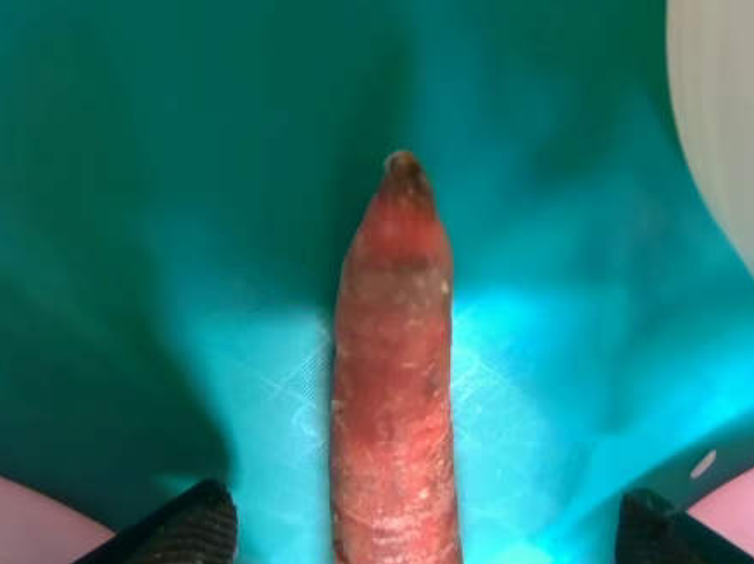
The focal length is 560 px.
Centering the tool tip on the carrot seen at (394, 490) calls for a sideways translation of 0.4 cm left.
